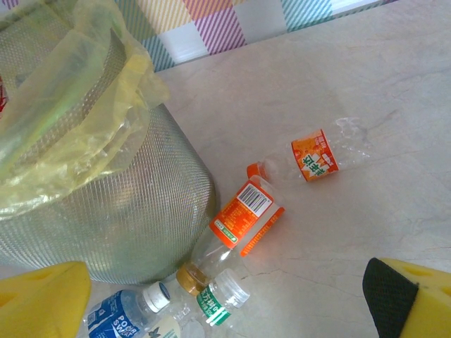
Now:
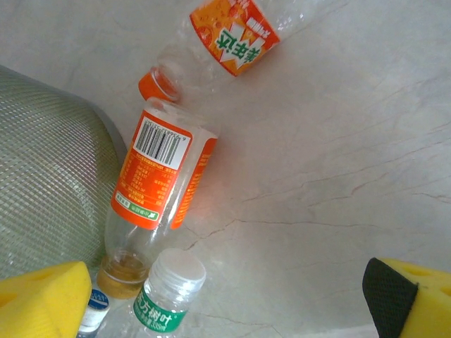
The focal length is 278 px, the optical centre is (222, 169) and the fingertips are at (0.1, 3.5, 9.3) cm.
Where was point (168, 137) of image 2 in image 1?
[260, 197]
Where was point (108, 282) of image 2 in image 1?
[186, 276]
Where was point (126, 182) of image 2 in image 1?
[225, 215]
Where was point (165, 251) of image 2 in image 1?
[229, 269]
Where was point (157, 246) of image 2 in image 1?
[225, 264]
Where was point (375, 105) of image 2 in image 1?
[390, 223]
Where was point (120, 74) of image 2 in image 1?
[233, 159]
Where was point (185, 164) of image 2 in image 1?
[264, 216]
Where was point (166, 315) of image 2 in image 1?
[218, 308]
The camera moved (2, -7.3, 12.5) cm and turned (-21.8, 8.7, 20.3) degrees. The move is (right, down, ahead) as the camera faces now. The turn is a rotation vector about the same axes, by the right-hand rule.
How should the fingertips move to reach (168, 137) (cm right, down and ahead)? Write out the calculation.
Same point in image 1: (260, 197)
Lens distortion: small
Without the rotation = (260, 197) rotated by (21.8, -8.7, -20.3) degrees = (207, 83)
Parallax in y = 83 - 137 = -54 px
Pixels from centre = 83 - 169 = -86 px
Depth = (focal length * move down - pixels from centre * move ahead) / parallax = (278 * (-7.3) - (-86) * 12.5) / (-54) = (-2029.4 - (-1075)) / (-54) = -954.4 / (-54) = 17.7 cm
Right of the camera = (x - centre x) * depth / focal length = (168 - 222) * 17.7 / 278 = -3.4 cm
Down from the camera = (y - centre y) * depth / focal length = (137 - 169) * 17.7 / 278 = -2.0 cm
From the fingertips = (right, down, depth) - fingertips = (-3.4, -2.0, 17.7) - (0.1, 3.5, 9.3) = (-3.5, -5.5, 8.4) cm
Between the fingers? no
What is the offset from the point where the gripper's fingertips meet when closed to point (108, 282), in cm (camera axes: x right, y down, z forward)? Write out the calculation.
Same point in image 1: (186, 276)
Lens distortion: small
Without the rotation = (186, 276) rotated by (21.8, -8.7, -20.3) degrees = (166, 181)
Parallax in y = 181 - 282 = -101 px
Pixels from centre = 181 - 169 = 12 px
Depth = (focal length * move down - pixels from centre * move ahead) / parallax = (278 * (-7.3) - 12 * 12.5) / (-101) = (-2029.4 - 150) / (-101) = -2179.4 / (-101) = 21.6 cm
Right of the camera = (x - centre x) * depth / focal length = (108 - 222) * 21.6 / 278 = -8.9 cm
Down from the camera = (y - centre y) * depth / focal length = (282 - 169) * 21.6 / 278 = 8.8 cm
From the fingertips = (right, down, depth) - fingertips = (-8.9, 8.8, 21.6) - (0.1, 3.5, 9.3) = (-9.0, 5.3, 12.3) cm
Between the fingers? no
